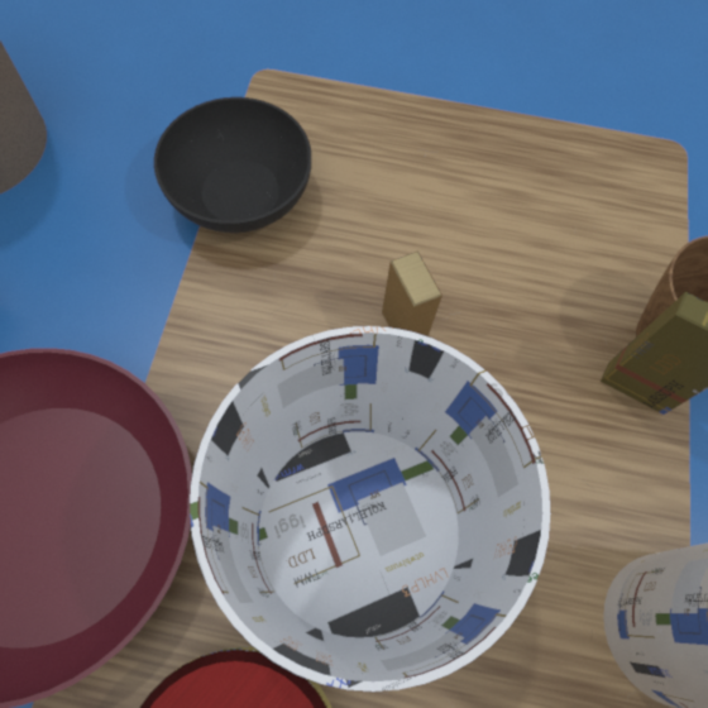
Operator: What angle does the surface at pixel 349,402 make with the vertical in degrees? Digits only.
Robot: 6
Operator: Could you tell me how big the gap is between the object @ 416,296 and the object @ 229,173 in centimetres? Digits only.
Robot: 7.0
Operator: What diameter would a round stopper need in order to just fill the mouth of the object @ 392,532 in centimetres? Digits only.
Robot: 11.3
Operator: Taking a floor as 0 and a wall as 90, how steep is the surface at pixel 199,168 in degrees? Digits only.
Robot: 41
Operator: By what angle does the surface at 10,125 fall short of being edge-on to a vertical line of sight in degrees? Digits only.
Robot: 1
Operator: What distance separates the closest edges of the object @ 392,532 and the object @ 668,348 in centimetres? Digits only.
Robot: 9.1
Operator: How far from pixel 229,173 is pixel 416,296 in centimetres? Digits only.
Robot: 15.7
